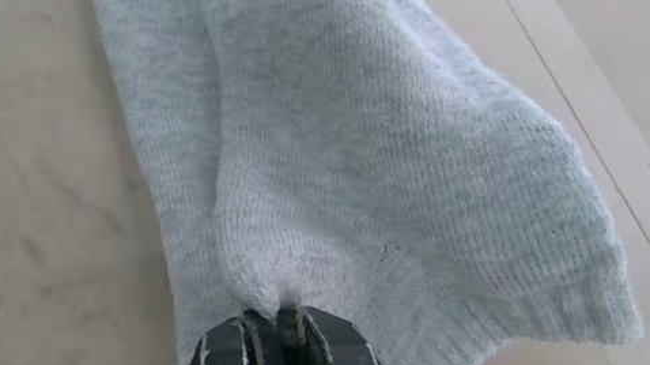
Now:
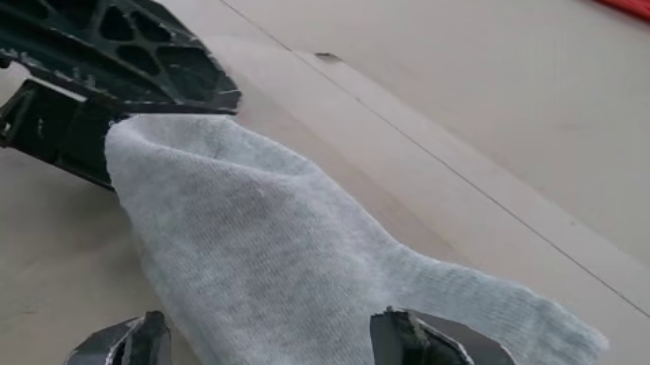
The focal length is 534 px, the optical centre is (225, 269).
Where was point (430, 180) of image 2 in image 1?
[502, 55]
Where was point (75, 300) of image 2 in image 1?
[6, 85]
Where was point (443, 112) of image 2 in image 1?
out of view
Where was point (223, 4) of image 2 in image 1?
out of view
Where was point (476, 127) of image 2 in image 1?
[588, 0]
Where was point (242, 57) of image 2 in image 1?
out of view
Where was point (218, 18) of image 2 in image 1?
out of view
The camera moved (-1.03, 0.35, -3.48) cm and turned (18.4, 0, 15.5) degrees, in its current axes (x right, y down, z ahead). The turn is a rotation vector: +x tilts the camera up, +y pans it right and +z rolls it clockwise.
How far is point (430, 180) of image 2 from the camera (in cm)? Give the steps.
In image 1: (502, 55)
Lens distortion: small
With the camera's turn undone = (502, 55) rotated by (-18.4, 0, -15.5) degrees = (438, 176)
Disparity in x = 438 - 430 = 8 px, too small to triangulate
Depth by eye ≈ 21.8 cm
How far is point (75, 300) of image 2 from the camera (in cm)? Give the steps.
In image 1: (6, 85)
Lens distortion: small
With the camera's turn undone = (6, 85) rotated by (-18.4, 0, -15.5) degrees = (-3, 323)
Disparity in x = -3 - 75 = -78 px
Pixels from centre = -3 - 225 = -228 px
Depth = (focal length · move right - pixels from centre · move ahead) / disparity = (534 · (-1.03) - (-228) · (-3.48)) / (-78) = (-550.02 - 793.44) / (-78) = -1343.46 / (-78) = 17.2 cm
